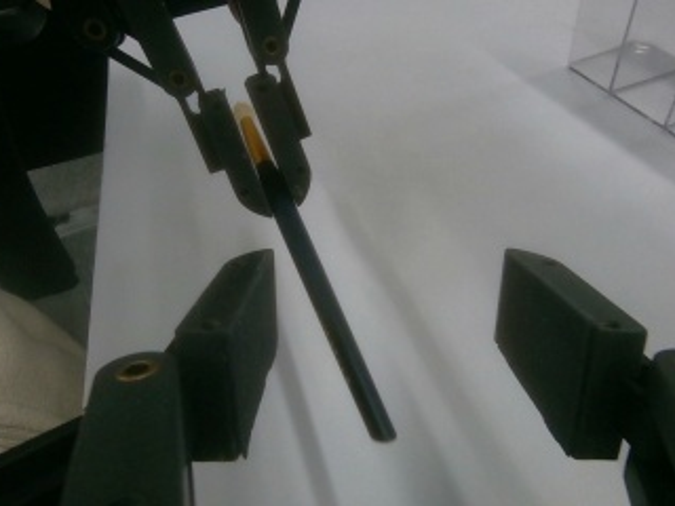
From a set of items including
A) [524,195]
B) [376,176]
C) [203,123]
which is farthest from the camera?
[376,176]

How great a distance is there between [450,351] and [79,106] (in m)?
1.326

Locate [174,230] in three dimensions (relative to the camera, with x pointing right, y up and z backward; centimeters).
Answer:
(-8.6, 1.2, -24.3)

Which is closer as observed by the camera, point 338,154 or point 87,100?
point 338,154

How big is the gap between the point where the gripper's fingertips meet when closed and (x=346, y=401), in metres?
0.073

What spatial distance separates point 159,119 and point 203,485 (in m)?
0.252

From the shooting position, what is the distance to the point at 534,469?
5.56 inches

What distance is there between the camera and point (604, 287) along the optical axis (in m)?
0.179

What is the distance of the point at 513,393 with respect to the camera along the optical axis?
0.158 m

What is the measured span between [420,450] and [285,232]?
0.084 meters

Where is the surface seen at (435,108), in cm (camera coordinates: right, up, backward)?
(6.0, 8.8, -27.7)

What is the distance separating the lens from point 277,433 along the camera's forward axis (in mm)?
163

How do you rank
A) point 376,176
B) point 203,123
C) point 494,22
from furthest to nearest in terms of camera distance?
point 494,22 → point 376,176 → point 203,123

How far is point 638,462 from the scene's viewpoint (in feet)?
0.218

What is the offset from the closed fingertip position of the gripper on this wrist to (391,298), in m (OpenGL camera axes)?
(0.011, -0.013, -0.080)

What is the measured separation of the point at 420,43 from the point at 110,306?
0.897 ft

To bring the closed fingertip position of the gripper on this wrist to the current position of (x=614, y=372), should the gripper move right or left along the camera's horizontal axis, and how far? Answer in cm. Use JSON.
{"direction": "right", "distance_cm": 3.1}

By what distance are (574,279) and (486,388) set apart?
8.9 centimetres

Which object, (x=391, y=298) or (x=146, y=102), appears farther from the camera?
(x=146, y=102)

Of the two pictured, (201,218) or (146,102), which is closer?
(201,218)

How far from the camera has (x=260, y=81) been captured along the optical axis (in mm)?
131

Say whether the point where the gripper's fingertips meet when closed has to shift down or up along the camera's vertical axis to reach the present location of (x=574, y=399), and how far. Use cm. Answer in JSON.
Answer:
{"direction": "down", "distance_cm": 1.7}

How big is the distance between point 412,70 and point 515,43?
0.249 ft

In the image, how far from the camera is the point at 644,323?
6.53 inches

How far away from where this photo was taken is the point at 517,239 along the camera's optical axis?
202 millimetres

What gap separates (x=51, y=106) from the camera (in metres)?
1.196

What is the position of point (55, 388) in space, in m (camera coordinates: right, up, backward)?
(-0.119, -0.058, -0.196)
